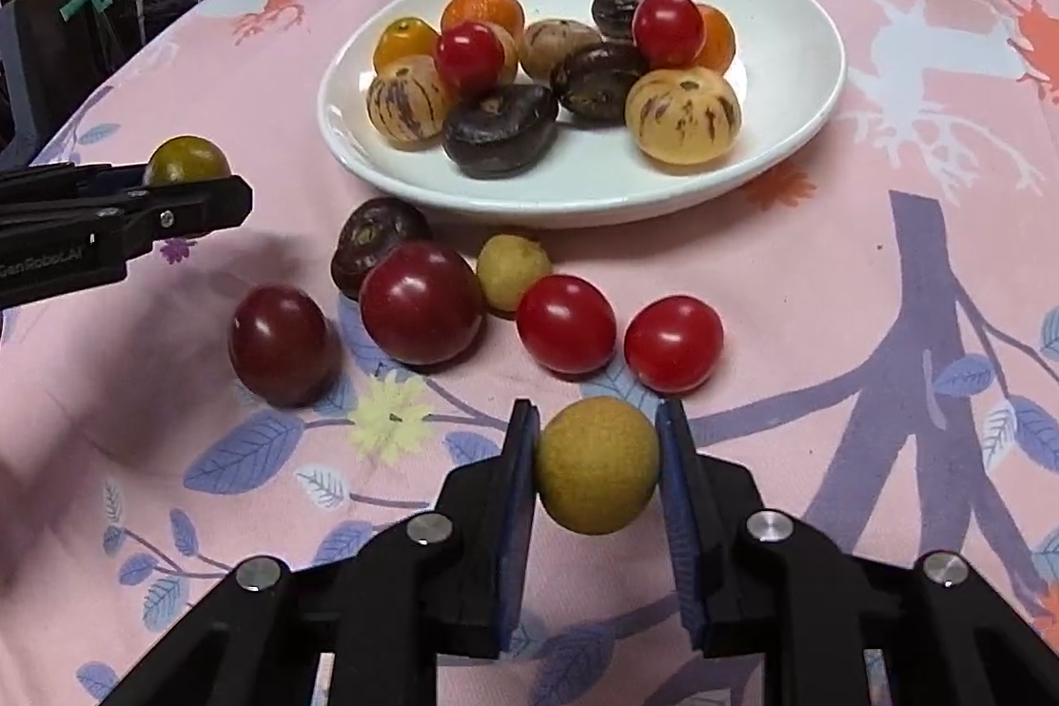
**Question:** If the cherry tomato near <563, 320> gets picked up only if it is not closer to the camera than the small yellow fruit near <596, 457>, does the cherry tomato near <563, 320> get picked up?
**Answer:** yes

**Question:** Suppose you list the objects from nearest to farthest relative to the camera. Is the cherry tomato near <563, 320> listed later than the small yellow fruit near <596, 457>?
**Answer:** yes

